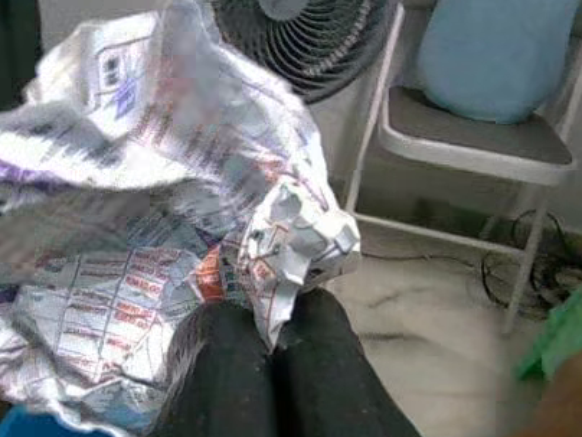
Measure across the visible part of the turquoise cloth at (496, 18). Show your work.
Actual size ~ 24.9 cm
Endpoints: (438, 4), (568, 37)
Size in the image = sqrt((568 - 438)**2 + (37 - 4)**2) = 134 px
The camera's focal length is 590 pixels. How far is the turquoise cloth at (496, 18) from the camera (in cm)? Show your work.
Depth = focal length * actual size / size in the image = 590 * 24.9 / 134 = 109.6 cm
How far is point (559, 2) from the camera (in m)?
1.094
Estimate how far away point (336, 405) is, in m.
0.064
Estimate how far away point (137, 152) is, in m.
0.107
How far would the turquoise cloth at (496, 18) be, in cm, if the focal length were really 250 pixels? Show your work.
Depth = focal length * actual size / size in the image = 250 * 24.9 / 134 = 46.5 cm
